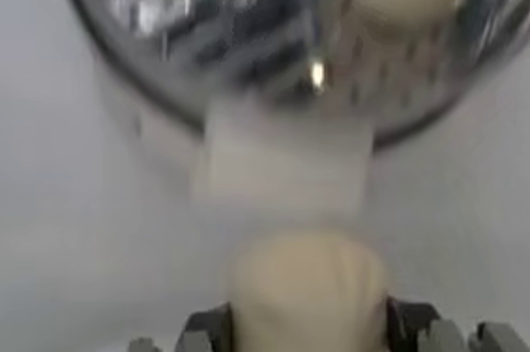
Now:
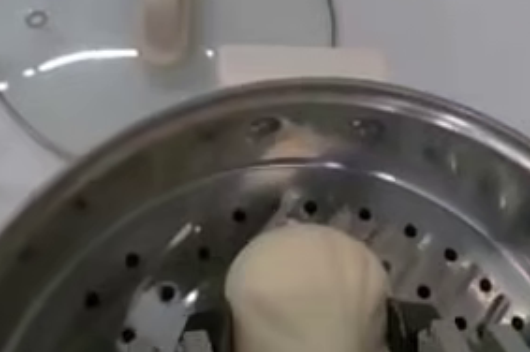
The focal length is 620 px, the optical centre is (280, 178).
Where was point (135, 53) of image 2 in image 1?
out of view
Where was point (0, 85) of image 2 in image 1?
out of view
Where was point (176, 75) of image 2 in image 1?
out of view
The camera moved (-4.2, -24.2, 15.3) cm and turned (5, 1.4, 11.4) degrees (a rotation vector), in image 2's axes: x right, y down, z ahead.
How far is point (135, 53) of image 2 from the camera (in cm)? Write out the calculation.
Match in image 1: out of view, so can't triangulate
Estimated depth ≈ 47.1 cm
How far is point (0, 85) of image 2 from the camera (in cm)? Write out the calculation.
Match in image 1: out of view, so can't triangulate
Estimated depth ≈ 44.7 cm
